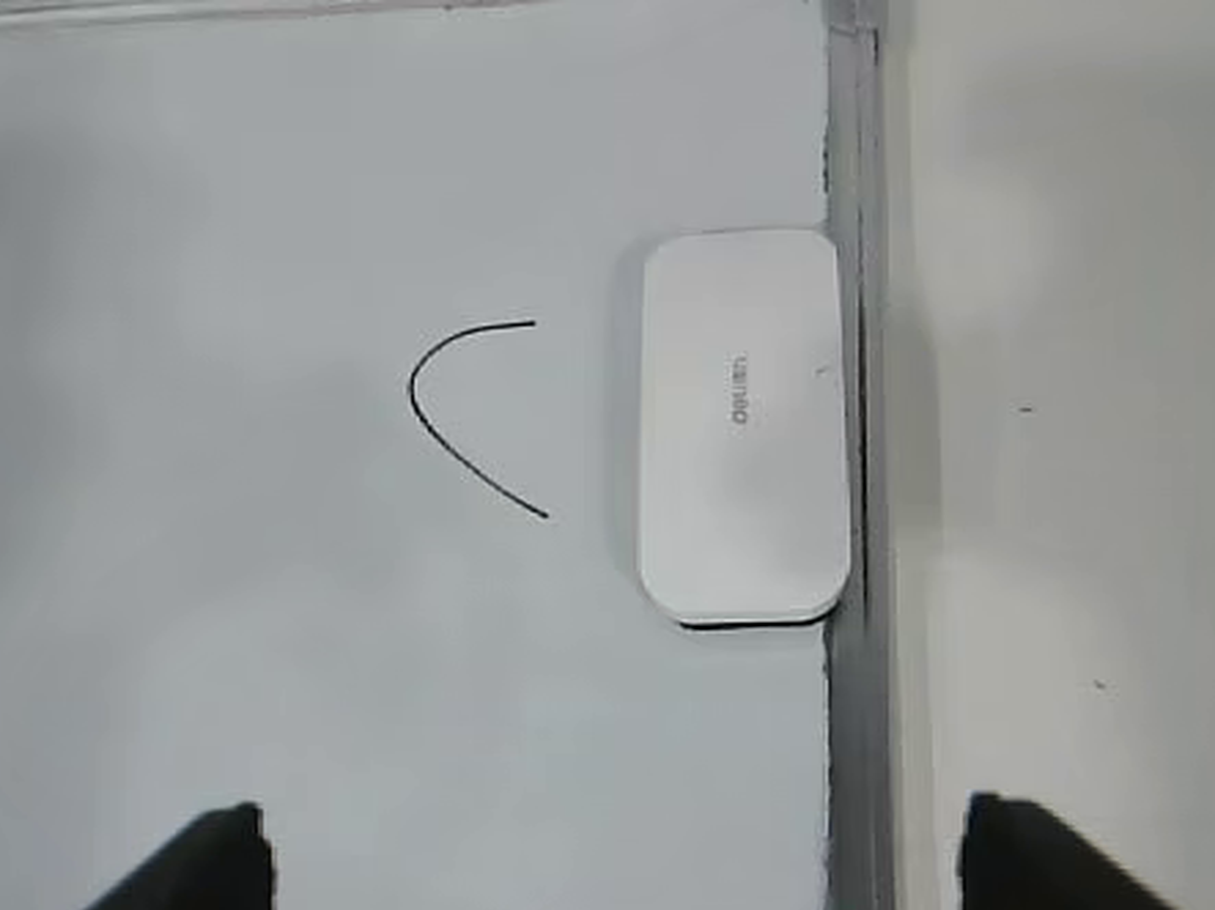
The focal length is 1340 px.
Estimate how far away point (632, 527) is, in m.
0.416
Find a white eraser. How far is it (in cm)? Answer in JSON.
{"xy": [744, 500], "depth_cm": 38.6}
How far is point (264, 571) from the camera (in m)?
0.428
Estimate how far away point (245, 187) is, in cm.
48.4
